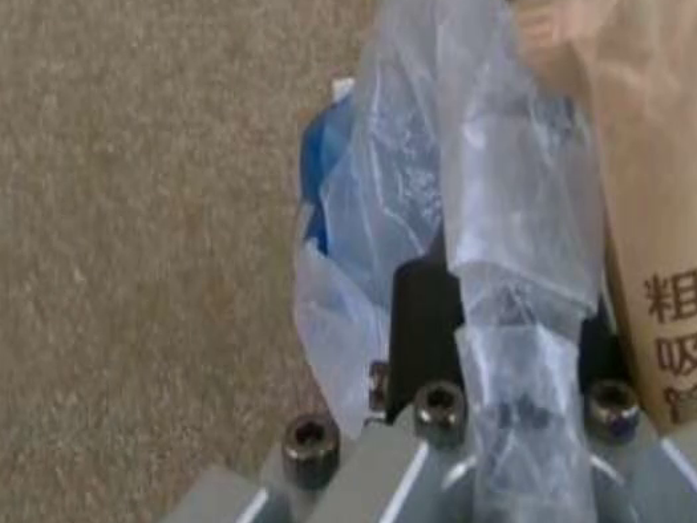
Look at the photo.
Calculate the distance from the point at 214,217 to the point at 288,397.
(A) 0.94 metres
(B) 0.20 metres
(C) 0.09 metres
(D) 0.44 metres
(C)

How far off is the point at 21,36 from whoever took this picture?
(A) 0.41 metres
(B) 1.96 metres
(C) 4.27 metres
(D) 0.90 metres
(A)

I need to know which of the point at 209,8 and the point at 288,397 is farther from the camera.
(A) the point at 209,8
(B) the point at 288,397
(A)

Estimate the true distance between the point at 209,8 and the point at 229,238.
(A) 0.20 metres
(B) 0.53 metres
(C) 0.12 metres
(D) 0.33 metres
(C)

